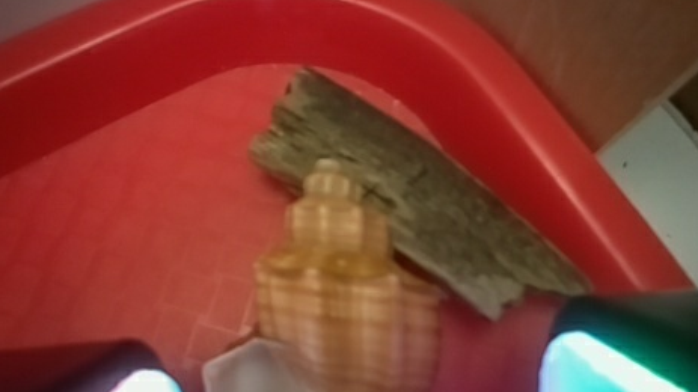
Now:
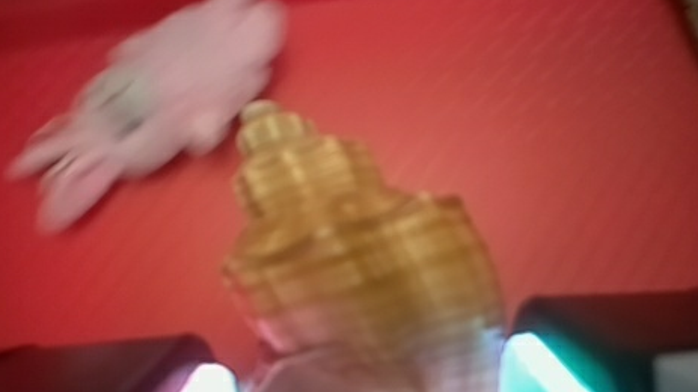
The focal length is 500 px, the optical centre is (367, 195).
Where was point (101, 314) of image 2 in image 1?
out of view
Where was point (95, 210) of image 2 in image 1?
out of view
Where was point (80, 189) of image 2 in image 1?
out of view
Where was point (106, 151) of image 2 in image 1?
out of view
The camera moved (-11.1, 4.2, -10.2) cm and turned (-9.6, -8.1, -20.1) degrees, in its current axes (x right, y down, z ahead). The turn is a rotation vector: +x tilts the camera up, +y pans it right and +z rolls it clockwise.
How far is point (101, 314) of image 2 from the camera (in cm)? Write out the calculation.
In image 1: out of view, so can't triangulate
Depth by eye ≈ 17.9 cm
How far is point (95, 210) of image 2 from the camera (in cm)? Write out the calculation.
In image 1: out of view, so can't triangulate
Depth by eye ≈ 18.5 cm
